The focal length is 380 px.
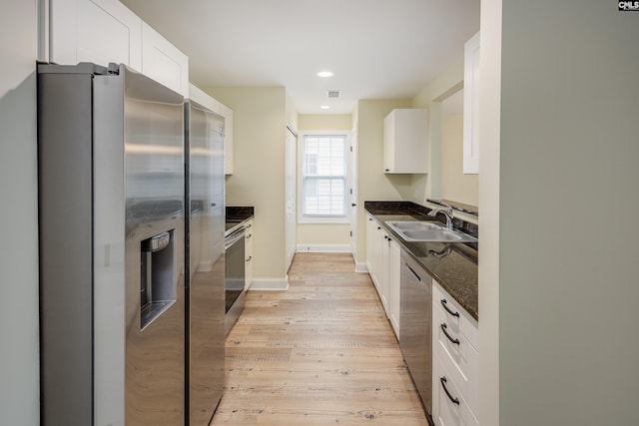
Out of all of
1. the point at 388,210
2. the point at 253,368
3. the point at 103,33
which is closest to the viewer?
the point at 103,33

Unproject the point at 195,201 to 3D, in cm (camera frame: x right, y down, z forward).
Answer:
(-58, -6, 174)

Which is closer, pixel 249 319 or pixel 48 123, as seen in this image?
pixel 48 123

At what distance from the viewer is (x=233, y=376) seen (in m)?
2.62

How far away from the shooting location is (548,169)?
1.14m

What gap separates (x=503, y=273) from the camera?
45.3 inches

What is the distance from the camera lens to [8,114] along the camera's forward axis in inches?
41.1

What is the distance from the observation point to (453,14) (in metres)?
2.50

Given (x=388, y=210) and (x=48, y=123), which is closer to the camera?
(x=48, y=123)

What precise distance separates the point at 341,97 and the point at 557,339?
4.46 metres

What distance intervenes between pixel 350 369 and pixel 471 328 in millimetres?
1508

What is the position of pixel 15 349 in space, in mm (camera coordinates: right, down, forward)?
(-871, 392, 1075)

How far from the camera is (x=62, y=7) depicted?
1.21 meters

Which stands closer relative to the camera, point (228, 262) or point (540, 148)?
point (540, 148)

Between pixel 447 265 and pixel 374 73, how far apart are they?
263 cm

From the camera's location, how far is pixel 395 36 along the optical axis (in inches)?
114

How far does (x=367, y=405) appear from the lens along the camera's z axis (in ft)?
7.49

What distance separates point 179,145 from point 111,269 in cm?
62

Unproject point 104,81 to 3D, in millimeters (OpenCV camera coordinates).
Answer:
(-651, -399, 1136)

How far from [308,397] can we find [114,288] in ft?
5.36

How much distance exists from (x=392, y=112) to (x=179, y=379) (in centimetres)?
398

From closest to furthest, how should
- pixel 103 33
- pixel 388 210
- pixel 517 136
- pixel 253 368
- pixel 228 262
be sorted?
pixel 517 136
pixel 103 33
pixel 253 368
pixel 228 262
pixel 388 210

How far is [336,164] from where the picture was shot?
22.4 ft
